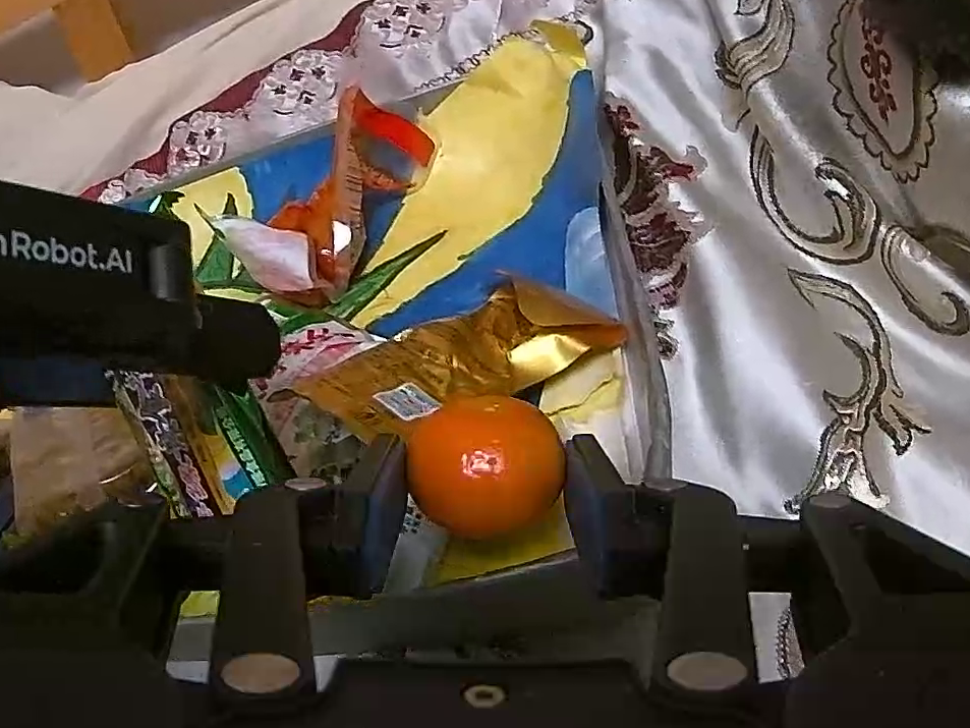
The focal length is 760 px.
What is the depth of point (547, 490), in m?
0.132
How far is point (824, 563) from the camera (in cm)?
7.4
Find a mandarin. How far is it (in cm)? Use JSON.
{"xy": [485, 461], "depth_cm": 13.0}
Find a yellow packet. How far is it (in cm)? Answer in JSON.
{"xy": [529, 333], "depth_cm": 21.8}
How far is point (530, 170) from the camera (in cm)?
31.5
